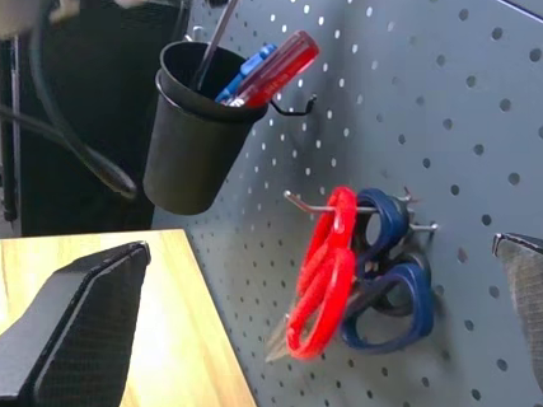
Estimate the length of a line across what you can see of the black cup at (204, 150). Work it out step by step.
Real span ≈ 12.7 cm
Edges: (197, 212), (216, 50)
Span in the image = √((216 − 197)² + (212 − 50)²) = 163 px
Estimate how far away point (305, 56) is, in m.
0.327
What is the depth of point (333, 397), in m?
0.352
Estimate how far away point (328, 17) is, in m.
0.341
